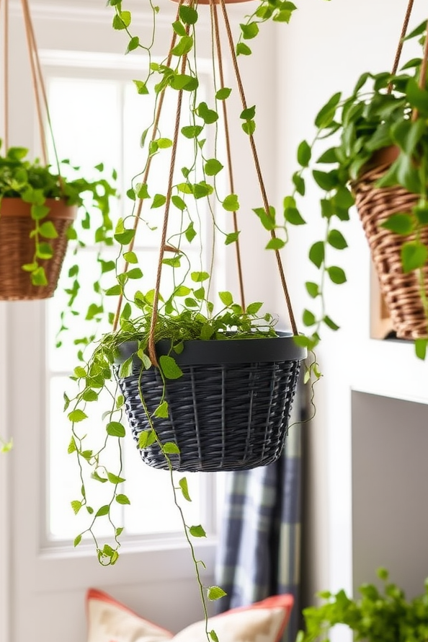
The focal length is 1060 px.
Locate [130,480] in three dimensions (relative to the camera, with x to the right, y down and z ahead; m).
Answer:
(-0.20, 0.38, 2.57)

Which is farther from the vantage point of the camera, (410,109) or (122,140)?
(122,140)

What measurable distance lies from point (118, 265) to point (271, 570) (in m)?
0.78

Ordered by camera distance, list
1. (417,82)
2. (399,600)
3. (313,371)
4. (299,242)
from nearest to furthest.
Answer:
(417,82)
(313,371)
(399,600)
(299,242)

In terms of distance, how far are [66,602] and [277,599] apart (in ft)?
1.61

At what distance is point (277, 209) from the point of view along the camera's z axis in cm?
250

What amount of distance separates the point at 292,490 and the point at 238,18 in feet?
3.68

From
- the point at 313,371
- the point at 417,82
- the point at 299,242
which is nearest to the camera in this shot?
the point at 417,82

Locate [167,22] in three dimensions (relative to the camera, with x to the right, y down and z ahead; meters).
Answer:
(-0.11, -0.69, 2.42)

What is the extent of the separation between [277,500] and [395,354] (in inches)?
21.5

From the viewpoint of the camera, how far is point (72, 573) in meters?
2.44

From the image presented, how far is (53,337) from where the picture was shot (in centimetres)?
249

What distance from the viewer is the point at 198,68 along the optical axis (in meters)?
2.53

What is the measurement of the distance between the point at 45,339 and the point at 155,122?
55.9 inches

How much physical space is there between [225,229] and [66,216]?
901mm

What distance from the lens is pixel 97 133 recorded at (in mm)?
2504

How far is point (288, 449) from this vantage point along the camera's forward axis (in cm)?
234

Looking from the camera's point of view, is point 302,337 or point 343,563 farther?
point 343,563

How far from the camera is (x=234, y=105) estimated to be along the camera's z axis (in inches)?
102

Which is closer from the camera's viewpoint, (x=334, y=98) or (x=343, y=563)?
(x=334, y=98)

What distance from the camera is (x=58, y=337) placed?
2.43 metres

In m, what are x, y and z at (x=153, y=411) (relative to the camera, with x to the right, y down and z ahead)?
(-0.06, 0.09, 1.09)

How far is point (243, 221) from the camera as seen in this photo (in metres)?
2.54
